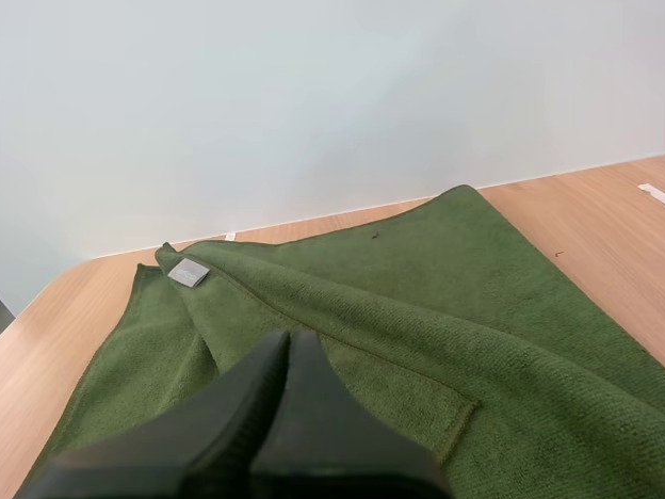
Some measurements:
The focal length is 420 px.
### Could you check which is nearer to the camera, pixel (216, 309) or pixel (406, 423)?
pixel (406, 423)

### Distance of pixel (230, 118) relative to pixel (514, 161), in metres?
0.316

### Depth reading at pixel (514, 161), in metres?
0.463

